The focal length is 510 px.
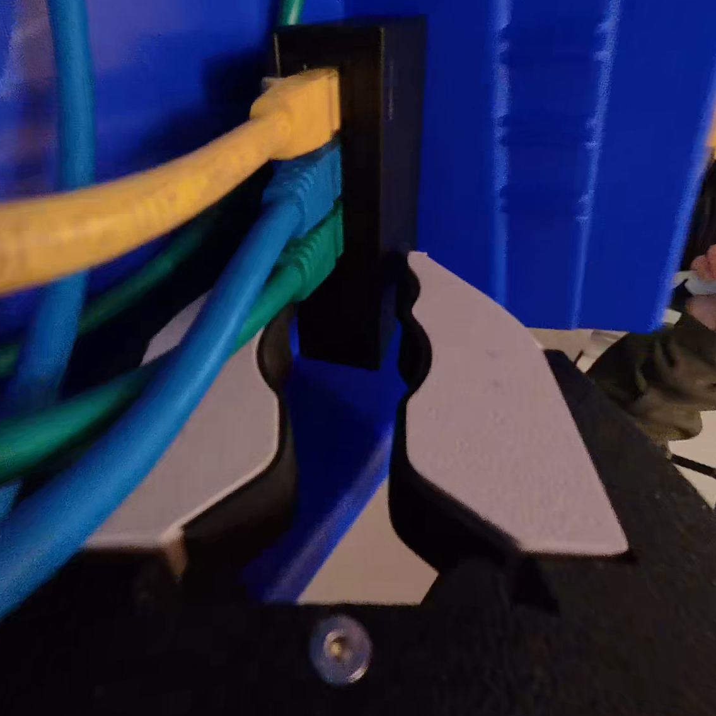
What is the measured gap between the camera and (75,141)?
82 millimetres

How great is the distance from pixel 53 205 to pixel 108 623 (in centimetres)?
4.3

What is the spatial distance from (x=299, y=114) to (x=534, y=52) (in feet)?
0.254

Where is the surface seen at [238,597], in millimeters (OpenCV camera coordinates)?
(-13, 26, 60)

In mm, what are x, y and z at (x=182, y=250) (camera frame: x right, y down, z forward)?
(-42, -27, 117)

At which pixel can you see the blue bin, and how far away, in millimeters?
(557, 23), 121 millimeters

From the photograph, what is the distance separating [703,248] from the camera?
113.5 cm

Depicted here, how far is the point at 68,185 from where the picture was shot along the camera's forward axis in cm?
8.3

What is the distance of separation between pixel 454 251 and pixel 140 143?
11.3 centimetres

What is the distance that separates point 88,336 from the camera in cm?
11.3

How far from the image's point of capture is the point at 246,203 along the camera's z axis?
12.9 centimetres

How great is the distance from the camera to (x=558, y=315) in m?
0.181

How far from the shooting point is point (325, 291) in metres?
0.129

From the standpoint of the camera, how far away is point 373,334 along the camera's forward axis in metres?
0.131

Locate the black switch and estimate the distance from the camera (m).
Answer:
(383, 154), 0.109 m
